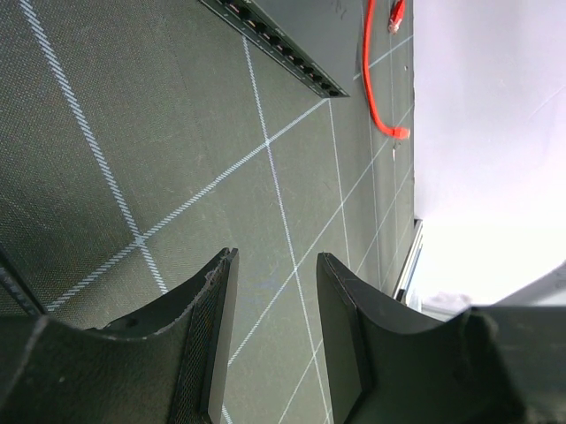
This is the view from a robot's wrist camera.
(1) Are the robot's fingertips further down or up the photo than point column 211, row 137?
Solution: down
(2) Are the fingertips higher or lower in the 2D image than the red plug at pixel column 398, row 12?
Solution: lower
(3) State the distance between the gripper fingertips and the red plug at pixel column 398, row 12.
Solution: approximately 41.2 cm
